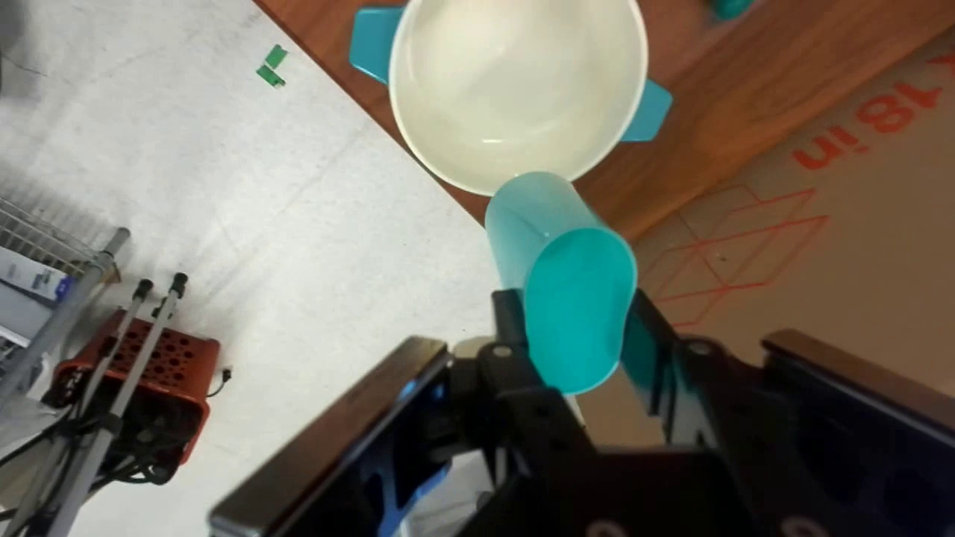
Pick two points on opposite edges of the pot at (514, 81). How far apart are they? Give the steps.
True span ≈ 13.8 cm
Edges: (389, 98), (668, 98)
Span in the image = 668 − 389 = 279 px
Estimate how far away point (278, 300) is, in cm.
140.0
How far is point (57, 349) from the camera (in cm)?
132.6
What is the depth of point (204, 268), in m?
1.327
